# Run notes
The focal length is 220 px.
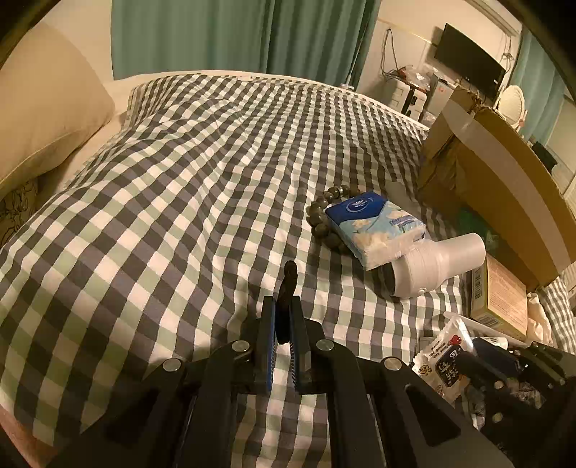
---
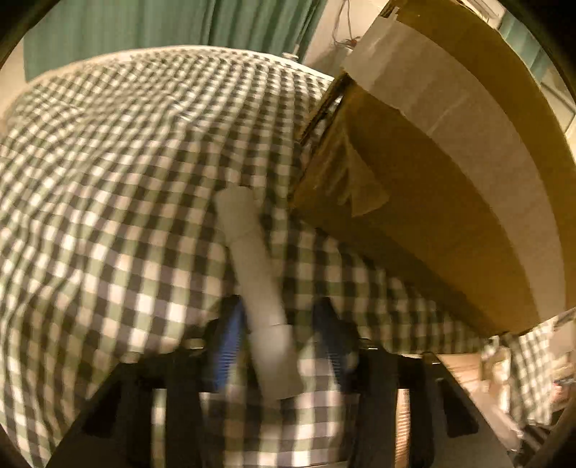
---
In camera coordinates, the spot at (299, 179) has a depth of 15 centimeters.
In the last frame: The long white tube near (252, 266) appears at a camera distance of 11 centimeters.
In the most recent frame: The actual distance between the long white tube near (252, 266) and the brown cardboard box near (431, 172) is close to 9 centimeters.
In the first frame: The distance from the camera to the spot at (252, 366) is 7 centimeters.
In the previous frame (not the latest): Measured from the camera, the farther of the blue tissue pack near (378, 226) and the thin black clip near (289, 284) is the blue tissue pack.
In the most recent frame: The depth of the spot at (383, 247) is 12 centimeters.
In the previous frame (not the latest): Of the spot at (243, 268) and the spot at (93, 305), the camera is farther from the spot at (243, 268).
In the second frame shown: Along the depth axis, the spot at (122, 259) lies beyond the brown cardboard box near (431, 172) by 4 centimeters.
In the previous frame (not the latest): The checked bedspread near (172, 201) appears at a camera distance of 13 centimeters.
